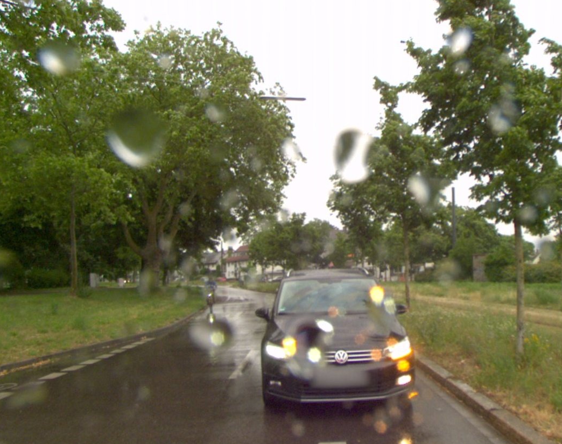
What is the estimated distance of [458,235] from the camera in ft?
200

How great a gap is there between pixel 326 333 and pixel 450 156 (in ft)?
12.3

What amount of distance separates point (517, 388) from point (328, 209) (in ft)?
53.0

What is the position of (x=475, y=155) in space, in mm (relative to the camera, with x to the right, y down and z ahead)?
(2785, -928, 6875)

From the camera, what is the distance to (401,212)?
13694 mm

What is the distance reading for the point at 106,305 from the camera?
2172 centimetres

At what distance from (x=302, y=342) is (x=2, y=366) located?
22.6 feet

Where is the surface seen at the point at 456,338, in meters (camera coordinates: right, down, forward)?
(3.45, 2.24, 9.04)

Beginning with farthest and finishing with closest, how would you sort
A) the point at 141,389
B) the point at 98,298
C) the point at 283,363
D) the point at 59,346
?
the point at 98,298
the point at 59,346
the point at 141,389
the point at 283,363

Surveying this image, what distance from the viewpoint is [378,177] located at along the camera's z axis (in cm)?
1365

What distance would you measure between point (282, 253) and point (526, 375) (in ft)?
113

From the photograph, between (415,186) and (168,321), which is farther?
(168,321)

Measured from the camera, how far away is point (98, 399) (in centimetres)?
705

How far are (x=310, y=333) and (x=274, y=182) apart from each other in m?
29.2

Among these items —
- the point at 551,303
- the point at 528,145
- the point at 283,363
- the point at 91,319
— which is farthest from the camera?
the point at 551,303

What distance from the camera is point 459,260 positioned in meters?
54.3

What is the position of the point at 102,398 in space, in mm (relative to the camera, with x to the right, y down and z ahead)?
(-2541, 2567, 7058)

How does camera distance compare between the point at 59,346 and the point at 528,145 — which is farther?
the point at 59,346

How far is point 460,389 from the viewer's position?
5985mm

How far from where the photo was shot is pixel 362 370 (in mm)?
4980

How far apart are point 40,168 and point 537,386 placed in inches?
755

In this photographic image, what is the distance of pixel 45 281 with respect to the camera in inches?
1576

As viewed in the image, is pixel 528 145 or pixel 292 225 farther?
pixel 292 225
